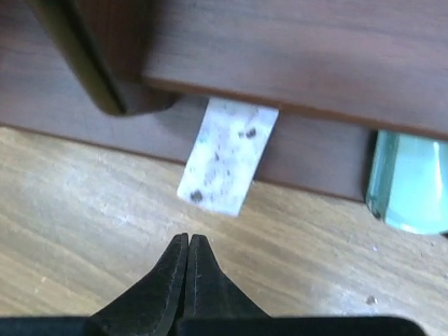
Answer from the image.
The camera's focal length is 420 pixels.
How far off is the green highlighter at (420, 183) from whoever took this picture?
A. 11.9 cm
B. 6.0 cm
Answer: A.
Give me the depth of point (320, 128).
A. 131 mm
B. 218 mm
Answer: A.
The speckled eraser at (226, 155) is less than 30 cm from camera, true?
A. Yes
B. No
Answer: A.
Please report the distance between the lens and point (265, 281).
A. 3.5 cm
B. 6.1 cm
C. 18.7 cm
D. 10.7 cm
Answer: C.
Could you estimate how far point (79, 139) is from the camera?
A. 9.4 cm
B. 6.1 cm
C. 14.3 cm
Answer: C.
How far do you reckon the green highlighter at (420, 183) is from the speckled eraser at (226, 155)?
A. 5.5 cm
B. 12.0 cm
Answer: A.
